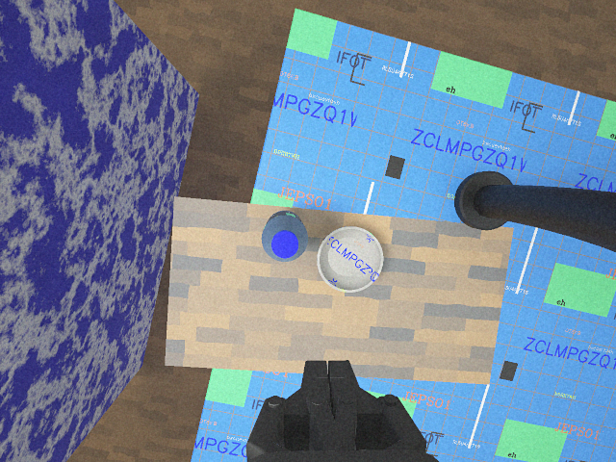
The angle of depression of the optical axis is 82°.
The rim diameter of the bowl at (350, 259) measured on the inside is 92 millimeters.
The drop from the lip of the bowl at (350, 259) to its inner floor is 24 millimeters.
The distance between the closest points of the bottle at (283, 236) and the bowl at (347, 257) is 28 millimeters.
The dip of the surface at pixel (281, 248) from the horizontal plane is 0°.
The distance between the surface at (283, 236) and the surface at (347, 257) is 192 millimeters.
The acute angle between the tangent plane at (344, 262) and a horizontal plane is 0°.
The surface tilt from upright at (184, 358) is 90°.
